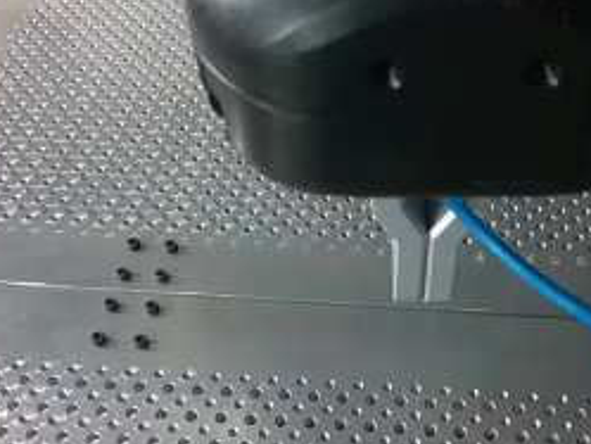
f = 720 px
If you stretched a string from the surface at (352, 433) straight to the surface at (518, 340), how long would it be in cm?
14.1 centimetres.

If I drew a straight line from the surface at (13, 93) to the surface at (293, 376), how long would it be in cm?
42.3 centimetres.

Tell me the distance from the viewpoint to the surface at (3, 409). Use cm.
50.0 centimetres.

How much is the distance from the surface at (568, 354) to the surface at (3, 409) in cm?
39.0 centimetres.

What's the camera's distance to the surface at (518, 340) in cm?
50.7 centimetres.

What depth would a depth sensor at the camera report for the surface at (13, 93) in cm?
73.4 centimetres.

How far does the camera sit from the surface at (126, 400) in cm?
49.8 centimetres.

